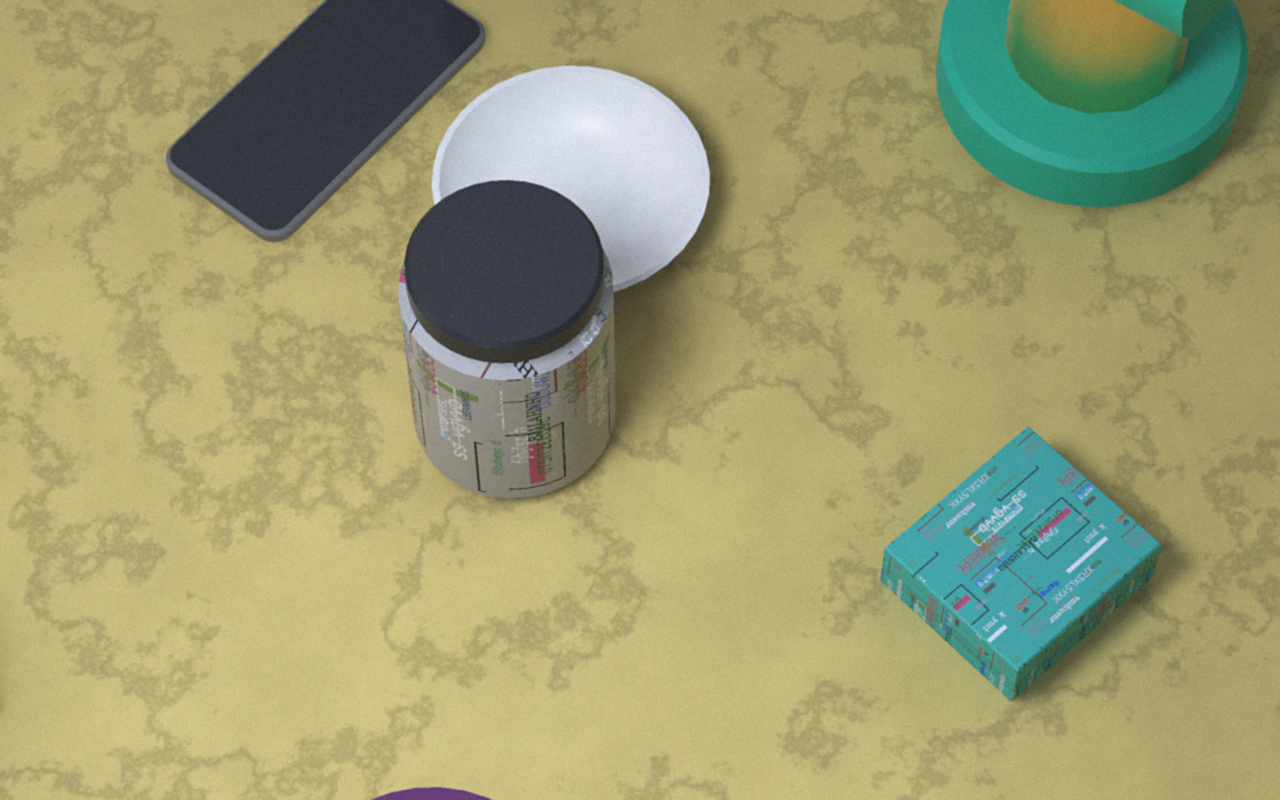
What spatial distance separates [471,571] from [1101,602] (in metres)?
0.260

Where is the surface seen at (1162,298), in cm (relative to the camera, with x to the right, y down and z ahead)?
(22.7, -4.4, 149.5)

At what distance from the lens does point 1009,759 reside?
1.386m

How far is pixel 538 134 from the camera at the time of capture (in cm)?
153.0

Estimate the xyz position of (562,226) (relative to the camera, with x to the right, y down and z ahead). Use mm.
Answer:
(-31, -69, 1366)

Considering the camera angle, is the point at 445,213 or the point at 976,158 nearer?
the point at 445,213

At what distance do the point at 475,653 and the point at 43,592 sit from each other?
18.2 cm

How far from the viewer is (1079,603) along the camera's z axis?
1.387 m

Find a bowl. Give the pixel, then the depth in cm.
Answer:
(588,158), 152.7 cm

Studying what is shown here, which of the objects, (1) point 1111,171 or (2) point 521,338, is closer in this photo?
(2) point 521,338

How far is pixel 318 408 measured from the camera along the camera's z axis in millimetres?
1469

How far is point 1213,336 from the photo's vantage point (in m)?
1.485

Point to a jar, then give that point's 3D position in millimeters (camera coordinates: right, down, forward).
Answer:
[509, 338], at (-51, -24, 1340)

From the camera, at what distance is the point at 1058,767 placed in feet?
4.542

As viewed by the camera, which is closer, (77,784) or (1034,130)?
(77,784)

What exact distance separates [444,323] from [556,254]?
2.12 inches

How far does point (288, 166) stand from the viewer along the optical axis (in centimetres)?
152.1

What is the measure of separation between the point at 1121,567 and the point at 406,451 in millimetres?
305

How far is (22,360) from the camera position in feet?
4.859
